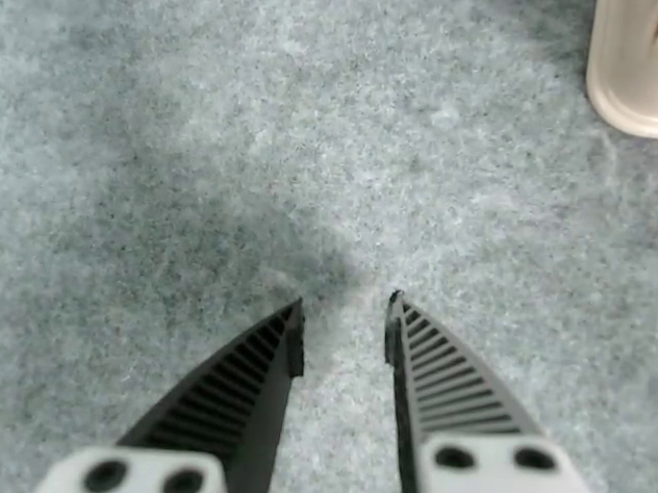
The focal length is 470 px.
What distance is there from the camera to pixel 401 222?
15.0 cm

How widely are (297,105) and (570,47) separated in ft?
0.29

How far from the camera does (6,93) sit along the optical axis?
17.5cm

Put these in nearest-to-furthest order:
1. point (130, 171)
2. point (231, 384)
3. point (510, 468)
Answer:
point (510, 468) → point (231, 384) → point (130, 171)

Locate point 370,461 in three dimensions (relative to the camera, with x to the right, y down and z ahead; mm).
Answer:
(13, 66, 146)

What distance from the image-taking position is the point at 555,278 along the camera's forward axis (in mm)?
144

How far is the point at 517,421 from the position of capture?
7.8 centimetres

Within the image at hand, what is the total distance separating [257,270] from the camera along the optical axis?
15.4cm

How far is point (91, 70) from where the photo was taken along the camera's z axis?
17.0cm

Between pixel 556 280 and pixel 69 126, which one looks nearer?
pixel 556 280

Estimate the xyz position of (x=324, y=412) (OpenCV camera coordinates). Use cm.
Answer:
(-0.1, 5.2, 14.8)

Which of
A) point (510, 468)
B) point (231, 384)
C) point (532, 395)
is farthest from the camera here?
point (532, 395)

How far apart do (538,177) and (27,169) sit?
0.18 meters

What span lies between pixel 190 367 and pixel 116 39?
11.9 cm

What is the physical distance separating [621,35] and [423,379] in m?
0.12

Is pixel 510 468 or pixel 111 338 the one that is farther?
pixel 111 338

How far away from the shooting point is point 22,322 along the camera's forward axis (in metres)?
0.17

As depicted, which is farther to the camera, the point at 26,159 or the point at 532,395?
the point at 26,159

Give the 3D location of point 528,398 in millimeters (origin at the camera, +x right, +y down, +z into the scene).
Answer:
(60, 46, 143)

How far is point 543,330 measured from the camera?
0.14 meters

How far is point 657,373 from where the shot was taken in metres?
0.14

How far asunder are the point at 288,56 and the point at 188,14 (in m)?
0.04
